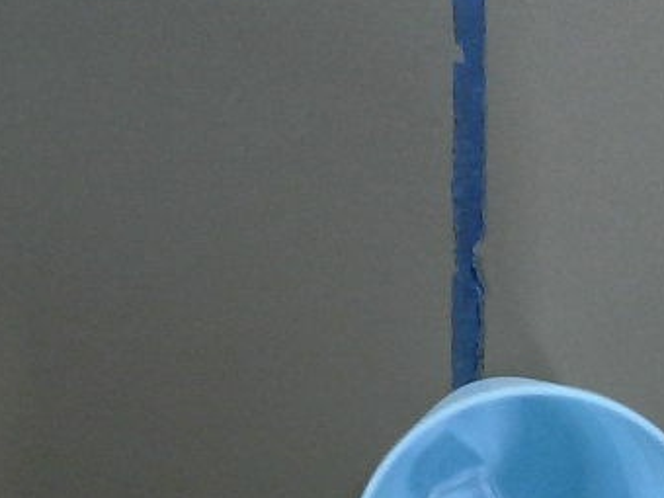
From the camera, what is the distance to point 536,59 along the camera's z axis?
0.863ft

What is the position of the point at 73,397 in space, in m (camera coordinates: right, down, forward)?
(-0.077, 0.045, 0.280)

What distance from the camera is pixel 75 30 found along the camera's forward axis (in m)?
0.28

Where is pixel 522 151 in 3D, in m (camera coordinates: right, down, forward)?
(0.056, -0.029, 0.263)

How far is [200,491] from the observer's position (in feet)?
0.90

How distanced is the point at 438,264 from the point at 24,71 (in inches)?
5.42

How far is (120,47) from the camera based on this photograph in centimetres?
28.0

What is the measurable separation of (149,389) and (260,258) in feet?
0.17

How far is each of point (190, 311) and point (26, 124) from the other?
0.07 metres

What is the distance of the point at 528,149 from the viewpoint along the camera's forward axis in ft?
0.86

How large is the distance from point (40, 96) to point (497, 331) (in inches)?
6.07

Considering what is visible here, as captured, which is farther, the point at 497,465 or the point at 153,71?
the point at 153,71

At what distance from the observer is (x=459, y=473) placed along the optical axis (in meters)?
0.26

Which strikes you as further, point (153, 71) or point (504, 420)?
point (153, 71)

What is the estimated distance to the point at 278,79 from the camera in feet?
0.90

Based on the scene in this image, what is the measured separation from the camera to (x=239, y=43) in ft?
0.90

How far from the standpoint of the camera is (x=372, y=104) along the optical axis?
0.884 feet

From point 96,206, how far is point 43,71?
0.04 metres

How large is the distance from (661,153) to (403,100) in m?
0.08

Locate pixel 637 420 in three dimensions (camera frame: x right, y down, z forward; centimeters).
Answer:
(6.6, 3.7, 19.0)
